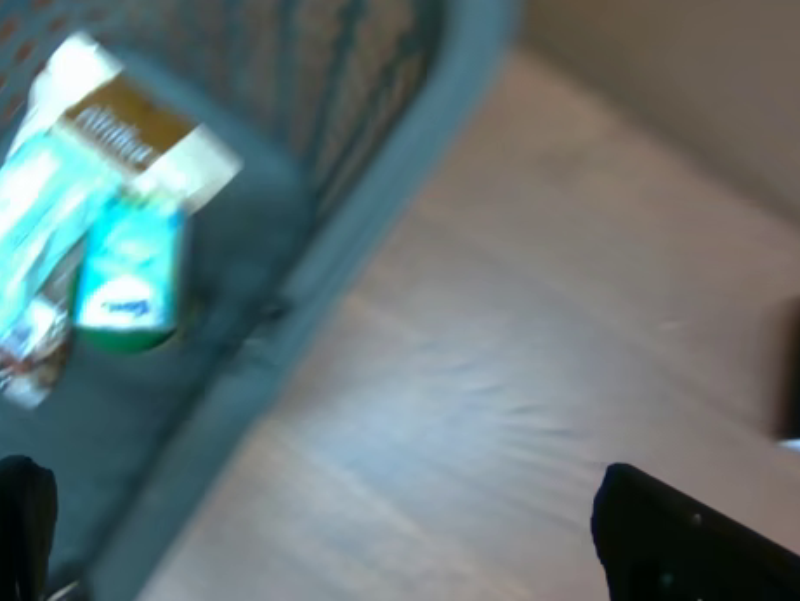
The sideways and vertical offset from the gripper's axis to the basket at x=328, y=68 is 1 centimeter right and 5 centimeters up.
Along where the gripper points, the separation between its tips and the basket is 26 centimeters.
